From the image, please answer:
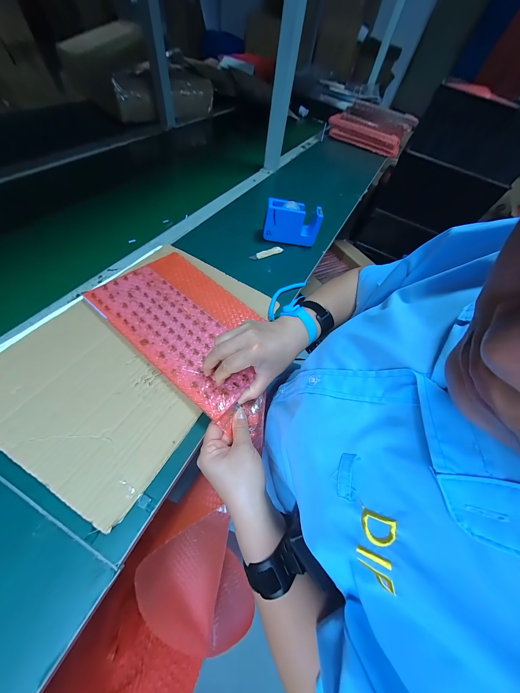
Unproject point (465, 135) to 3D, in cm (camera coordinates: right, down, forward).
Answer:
(98.1, -100.8, 108.6)

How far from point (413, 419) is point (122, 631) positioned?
2.843 ft

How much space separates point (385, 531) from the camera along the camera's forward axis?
0.491 ft

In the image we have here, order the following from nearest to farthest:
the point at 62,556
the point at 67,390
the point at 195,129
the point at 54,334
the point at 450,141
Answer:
1. the point at 62,556
2. the point at 67,390
3. the point at 54,334
4. the point at 195,129
5. the point at 450,141

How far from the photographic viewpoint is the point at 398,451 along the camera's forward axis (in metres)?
0.174

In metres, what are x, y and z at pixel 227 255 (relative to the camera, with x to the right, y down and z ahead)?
(-0.073, -0.204, 0.509)

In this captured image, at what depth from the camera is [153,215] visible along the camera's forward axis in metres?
0.862

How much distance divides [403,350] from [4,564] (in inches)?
17.68

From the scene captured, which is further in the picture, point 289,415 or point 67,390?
point 67,390

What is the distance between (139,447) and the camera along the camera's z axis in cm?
28.8

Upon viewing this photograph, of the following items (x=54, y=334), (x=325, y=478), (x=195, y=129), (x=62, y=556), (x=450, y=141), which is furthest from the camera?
(x=450, y=141)

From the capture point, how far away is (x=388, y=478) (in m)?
0.167

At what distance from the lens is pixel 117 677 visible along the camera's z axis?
52.1 cm

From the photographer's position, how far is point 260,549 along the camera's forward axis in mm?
242

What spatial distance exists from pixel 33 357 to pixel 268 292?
39.2 cm

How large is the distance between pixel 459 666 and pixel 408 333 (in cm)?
20.9

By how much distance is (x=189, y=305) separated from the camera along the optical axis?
400 millimetres

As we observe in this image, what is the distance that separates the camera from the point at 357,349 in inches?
9.63

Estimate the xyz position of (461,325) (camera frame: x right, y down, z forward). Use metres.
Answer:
(0.165, -0.018, 0.186)

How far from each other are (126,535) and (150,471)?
63 millimetres

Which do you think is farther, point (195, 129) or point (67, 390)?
point (195, 129)

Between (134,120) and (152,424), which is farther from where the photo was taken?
(134,120)

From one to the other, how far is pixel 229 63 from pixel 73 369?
1.738 m
